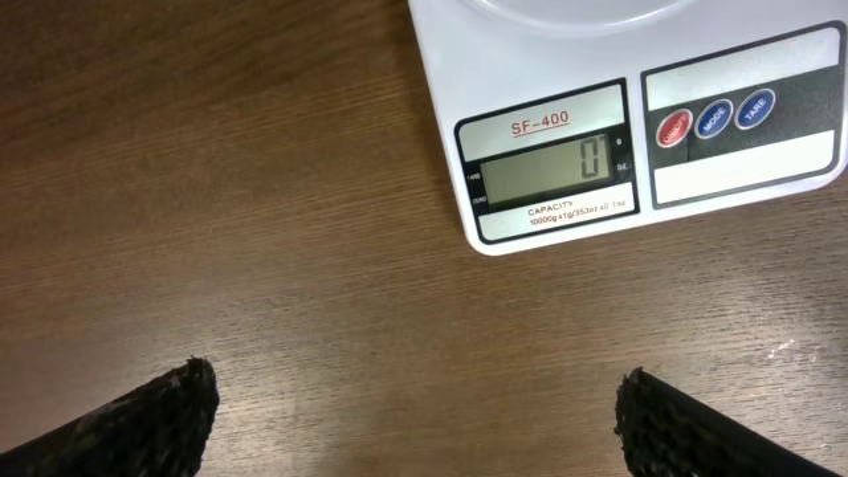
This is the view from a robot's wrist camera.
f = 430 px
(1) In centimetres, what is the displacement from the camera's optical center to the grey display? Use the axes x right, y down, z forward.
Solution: [5.6, -3.0, 17.8]
